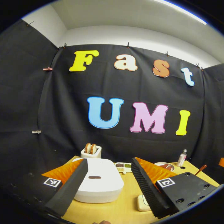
Q: what is distance of the spot at pixel column 120, row 51 to the camera
(Unit: cm) Leave out the unit.
A: 93
Q: Camera distance of the spot at pixel column 157, row 121, in cm? Leave out the unit.
A: 86
Q: Depth reading at the spot at pixel column 63, row 123, in cm? Leave out the unit.
A: 85
Q: distance camera the spot at pixel column 94, row 47
(Unit: cm) Leave out the unit.
A: 95
Q: Depth to the spot at pixel column 187, row 78, please. (Unit: cm) Leave out the unit.
A: 85
Q: What is the depth value of the spot at pixel column 181, row 75, in cm? Leave out the unit.
A: 86
